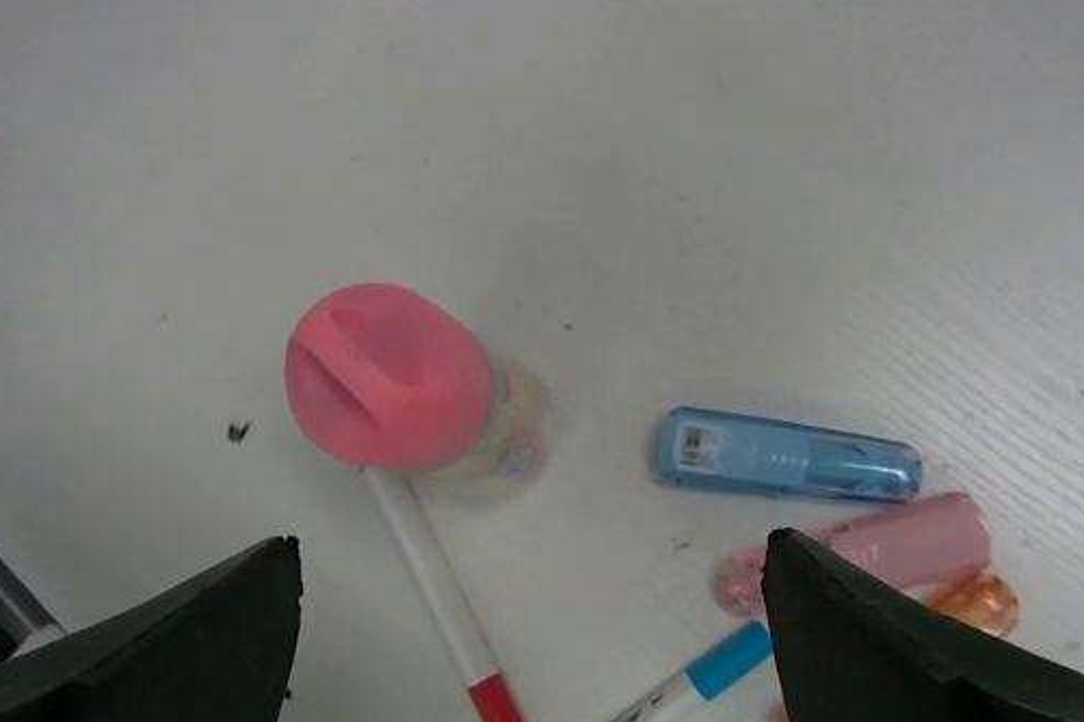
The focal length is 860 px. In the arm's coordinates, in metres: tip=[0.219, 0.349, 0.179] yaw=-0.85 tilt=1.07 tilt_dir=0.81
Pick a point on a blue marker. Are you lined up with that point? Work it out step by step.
Blue marker: pixel (710, 450)
Where the gripper would land if it went straight down: (623, 574)
Gap right in the picture ≈ 0.032 m
Gap up in the picture ≈ 0.040 m
Picture right, in the arm's axes = (cos(yaw), sin(yaw)) = (cos(-0.85), sin(-0.85)) = (0.660, -0.751)
Picture up, in the arm's axes = (-sin(yaw), cos(yaw)) = (0.751, 0.660)
Move = gap right * picture right + gap up * picture up = 0.032 * (0.660, -0.751) + 0.040 * (0.751, 0.660) = (0.051, 0.002) m
New position = tip + move = (0.219, 0.349) + (0.051, 0.002) = (0.270, 0.351) m
Length of the move = sqrt(0.051^2 + 0.002^2) = 0.051 m
Lined up (within 0.02 m)? 0.051 >= 0.02, so no
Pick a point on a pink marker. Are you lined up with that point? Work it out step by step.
Pink marker: pixel (931, 541)
Where the gripper would land if it went straight down: (623, 574)
Gap right in the picture ≈ 0.100 m
Gap up in the picture ≈ 0.008 m
Picture right, in the arm's axes = (cos(yaw), sin(yaw)) = (cos(-0.85), sin(-0.85)) = (0.660, -0.751)
Picture up, in the arm's axes = (-sin(yaw), cos(yaw)) = (0.751, 0.660)
Move = gap right * picture right + gap up * picture up = 0.100 * (0.660, -0.751) + 0.008 * (0.751, 0.660) = (0.072, -0.070) m
New position = tip + move = (0.219, 0.349) + (0.072, -0.070) = (0.291, 0.279) m
Length of the move = sqrt(0.072^2 + (-0.070)^2) = 0.100 m
Lined up (within 0.02 m)? 0.100 >= 0.02, so no
